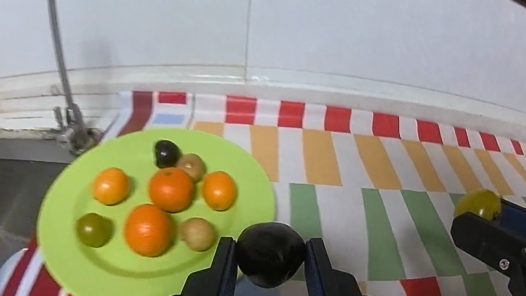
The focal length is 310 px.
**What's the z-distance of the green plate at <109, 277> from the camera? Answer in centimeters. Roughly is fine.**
The green plate at <109, 277> sits about 20cm away.

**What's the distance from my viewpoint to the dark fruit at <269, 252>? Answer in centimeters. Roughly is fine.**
Depth: 11cm.

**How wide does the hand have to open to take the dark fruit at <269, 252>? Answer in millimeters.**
Around 26mm, I'd say.

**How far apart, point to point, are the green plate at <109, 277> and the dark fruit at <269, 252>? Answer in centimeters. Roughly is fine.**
They're about 16cm apart.

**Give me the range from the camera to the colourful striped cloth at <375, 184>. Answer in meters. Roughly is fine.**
Approximately 0.33m.

